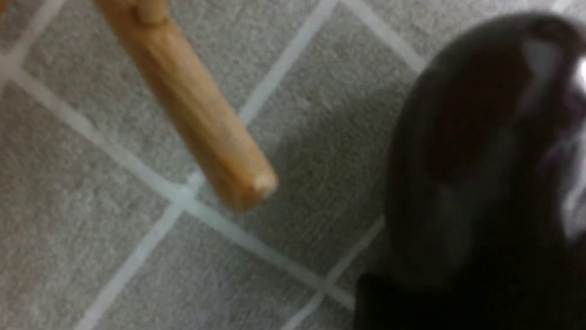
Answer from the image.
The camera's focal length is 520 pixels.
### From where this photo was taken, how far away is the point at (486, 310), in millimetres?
~85 millimetres

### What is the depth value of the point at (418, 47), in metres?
~0.107 metres

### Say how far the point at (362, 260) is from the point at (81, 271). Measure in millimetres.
~57 millimetres

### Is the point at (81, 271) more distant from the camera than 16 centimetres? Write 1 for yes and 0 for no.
0

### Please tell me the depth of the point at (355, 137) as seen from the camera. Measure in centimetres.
~10.6 centimetres

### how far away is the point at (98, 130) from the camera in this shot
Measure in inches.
~3.7 inches

